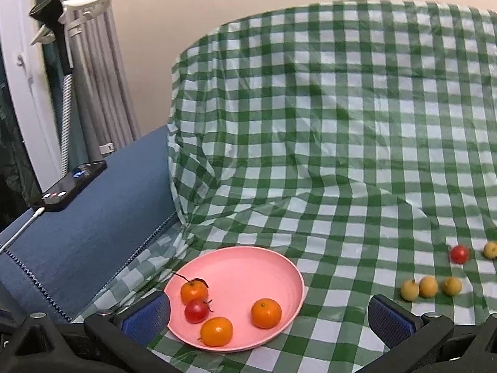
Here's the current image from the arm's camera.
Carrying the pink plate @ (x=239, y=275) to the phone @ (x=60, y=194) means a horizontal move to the left in the frame.
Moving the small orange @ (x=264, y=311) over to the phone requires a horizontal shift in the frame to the left.
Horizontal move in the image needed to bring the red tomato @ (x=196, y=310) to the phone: left.
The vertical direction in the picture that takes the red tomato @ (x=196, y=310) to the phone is up.
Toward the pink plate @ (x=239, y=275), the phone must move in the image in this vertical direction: down.
